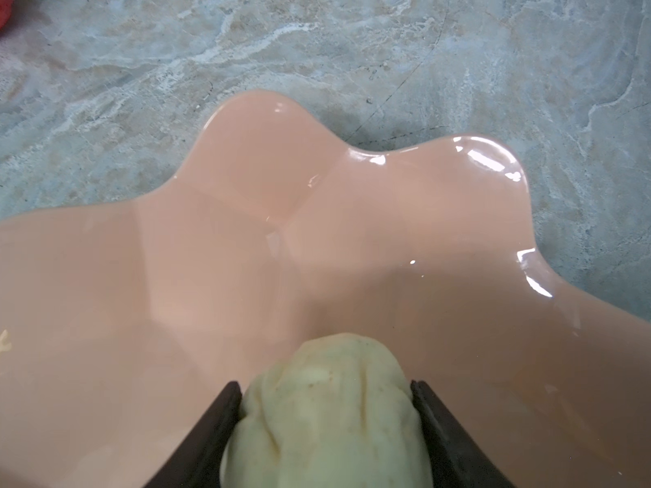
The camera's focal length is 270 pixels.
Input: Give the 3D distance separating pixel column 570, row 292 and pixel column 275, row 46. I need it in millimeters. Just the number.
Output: 218
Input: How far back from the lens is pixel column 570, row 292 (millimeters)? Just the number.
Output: 108
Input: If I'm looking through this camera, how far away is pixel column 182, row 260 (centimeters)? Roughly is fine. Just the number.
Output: 12
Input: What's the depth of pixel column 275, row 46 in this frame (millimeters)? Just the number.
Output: 194
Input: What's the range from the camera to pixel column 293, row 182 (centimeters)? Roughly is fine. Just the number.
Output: 12
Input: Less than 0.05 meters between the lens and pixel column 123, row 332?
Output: No
